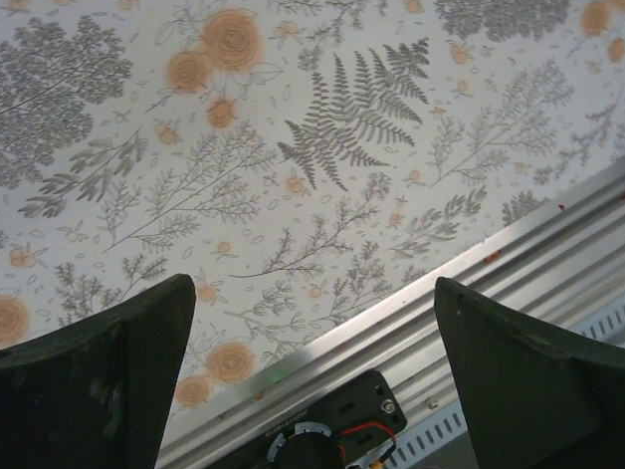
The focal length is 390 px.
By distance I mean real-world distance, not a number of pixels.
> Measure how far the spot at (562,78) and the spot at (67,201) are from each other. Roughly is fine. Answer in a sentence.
Measured point to point, the spot at (562,78) and the spot at (67,201) are 44 cm apart.
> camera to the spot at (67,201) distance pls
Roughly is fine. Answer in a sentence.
From the viewpoint of this photo, the spot at (67,201) is 30 cm away.
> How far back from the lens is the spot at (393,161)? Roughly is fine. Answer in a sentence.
The spot at (393,161) lies at roughly 34 cm from the camera.
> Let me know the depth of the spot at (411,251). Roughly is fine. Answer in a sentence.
From where the picture was taken, the spot at (411,251) is about 36 cm away.
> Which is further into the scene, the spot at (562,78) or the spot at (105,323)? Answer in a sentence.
Looking at the spot at (562,78) and the spot at (105,323), the one further back is the spot at (562,78).
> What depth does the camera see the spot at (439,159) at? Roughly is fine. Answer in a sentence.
In this image, the depth of the spot at (439,159) is roughly 35 cm.
